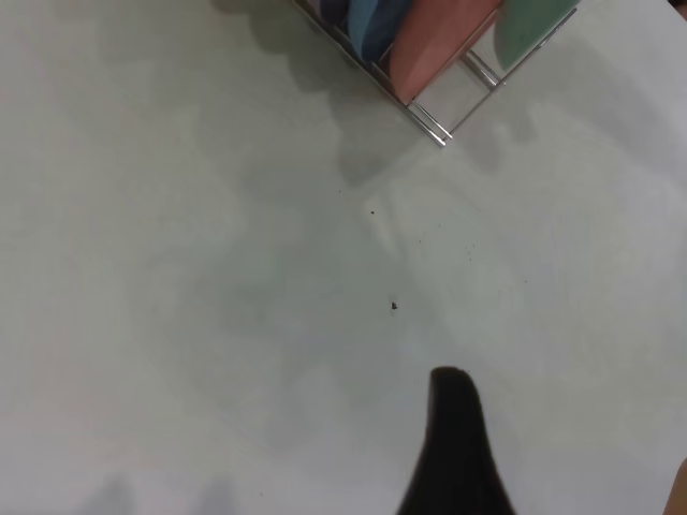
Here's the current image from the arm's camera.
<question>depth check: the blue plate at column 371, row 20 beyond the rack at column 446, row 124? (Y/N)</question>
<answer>N</answer>
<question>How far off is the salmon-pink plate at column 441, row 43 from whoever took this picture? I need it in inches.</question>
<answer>about 14.4 inches</answer>
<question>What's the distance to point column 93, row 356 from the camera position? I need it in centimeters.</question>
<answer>about 33.6 centimeters</answer>
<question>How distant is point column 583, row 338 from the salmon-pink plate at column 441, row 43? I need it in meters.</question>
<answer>about 0.242 meters</answer>
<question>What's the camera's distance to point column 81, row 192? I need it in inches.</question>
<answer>about 14.3 inches</answer>
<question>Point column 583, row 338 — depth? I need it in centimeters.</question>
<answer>about 48.2 centimeters</answer>
